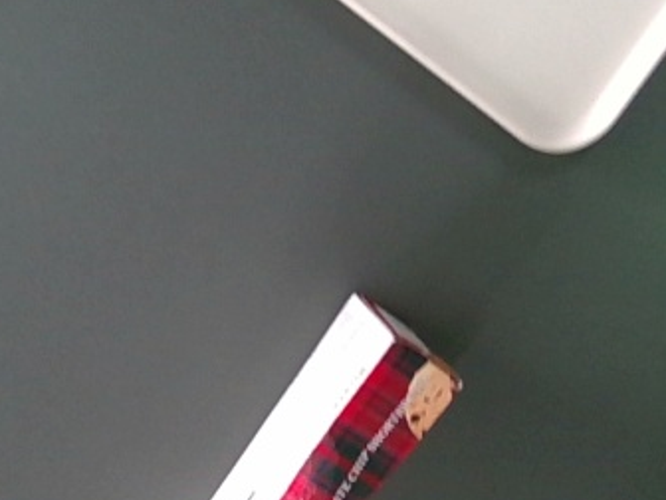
### What is the range offset of point x=617, y=425 behind point x=14, y=443? I need it in cm. Leave out the unit.
7.3

### Depth reading at point x=441, y=300? I need it in cm. Leave out the unit.
41.9

### Where along the depth axis is point x=256, y=42, counting from the camera? I need it in cm. Leave out the unit.
37.3

### What's the z-distance of point x=484, y=50 from the camera? I need it in cm. Leave out the unit.
39.5

### Between point x=14, y=443 and point x=617, y=425, how far is it? I need it in cm. Leave out the unit.
34.1

### What's the distance from my viewpoint to point x=371, y=16? I need it in cm. Leave out the unit.
37.8

### Tell me how far into the scene point x=421, y=120 sits, measured from the camera. I need it in cm. Leave out the unit.
39.7

